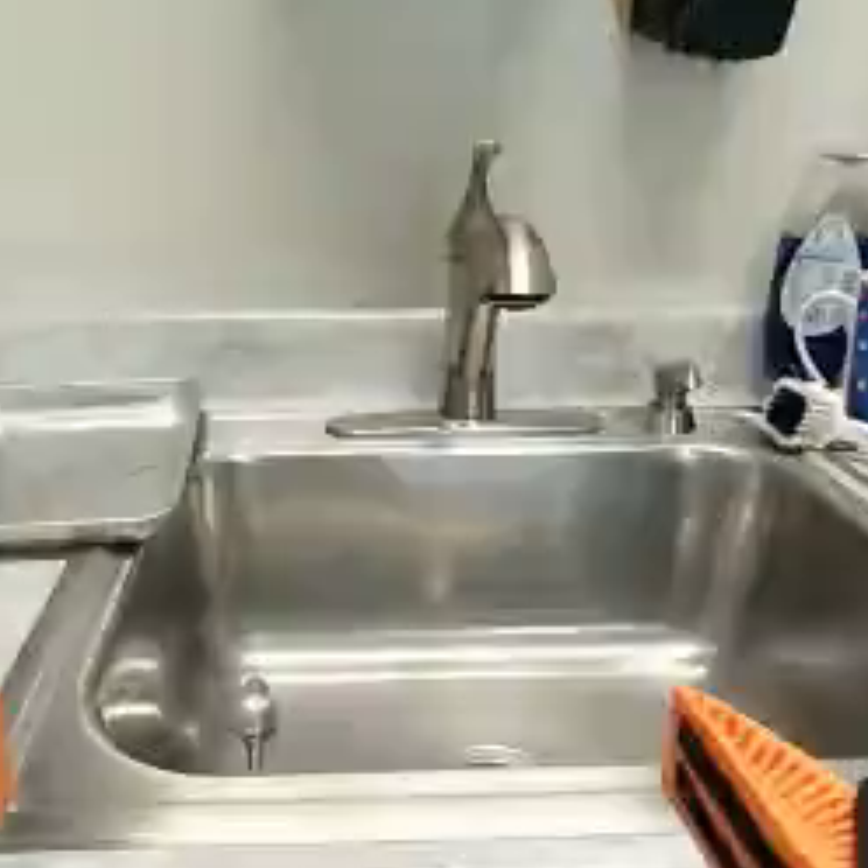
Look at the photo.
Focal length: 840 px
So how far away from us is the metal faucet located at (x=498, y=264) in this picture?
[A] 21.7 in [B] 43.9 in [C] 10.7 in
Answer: A
